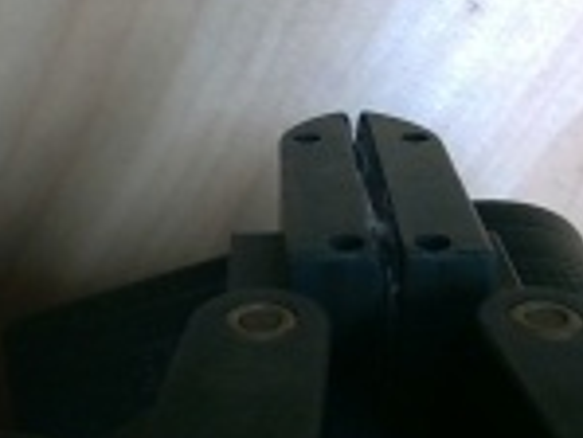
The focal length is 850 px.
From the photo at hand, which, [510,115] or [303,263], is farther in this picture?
[510,115]

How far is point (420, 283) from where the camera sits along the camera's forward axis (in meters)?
0.09

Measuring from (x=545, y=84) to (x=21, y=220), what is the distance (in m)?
0.11

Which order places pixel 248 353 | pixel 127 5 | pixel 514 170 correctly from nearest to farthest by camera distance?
pixel 248 353
pixel 127 5
pixel 514 170

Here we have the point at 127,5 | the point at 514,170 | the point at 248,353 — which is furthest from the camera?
the point at 514,170

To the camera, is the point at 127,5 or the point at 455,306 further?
the point at 127,5

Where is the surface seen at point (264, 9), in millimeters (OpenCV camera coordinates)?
(-5, -41, 165)

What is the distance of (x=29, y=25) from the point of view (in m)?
0.16

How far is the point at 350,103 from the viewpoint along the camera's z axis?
0.17 meters

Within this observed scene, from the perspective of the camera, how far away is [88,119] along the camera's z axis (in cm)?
16.2

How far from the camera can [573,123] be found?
0.18 m

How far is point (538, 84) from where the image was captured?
7.00 inches

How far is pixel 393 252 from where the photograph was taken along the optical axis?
9.0 centimetres

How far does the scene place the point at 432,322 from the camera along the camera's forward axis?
0.09 meters

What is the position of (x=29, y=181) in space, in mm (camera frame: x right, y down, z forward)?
(-50, -7, 162)

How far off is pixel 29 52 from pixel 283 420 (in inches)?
4.54

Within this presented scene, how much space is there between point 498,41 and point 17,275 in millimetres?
108

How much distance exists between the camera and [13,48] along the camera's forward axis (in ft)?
0.52

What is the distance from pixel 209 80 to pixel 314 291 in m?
0.09

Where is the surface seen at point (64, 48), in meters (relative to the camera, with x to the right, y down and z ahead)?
(-0.043, -0.032, 0.159)

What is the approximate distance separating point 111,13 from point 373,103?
5.4 cm

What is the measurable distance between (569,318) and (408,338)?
16 millimetres
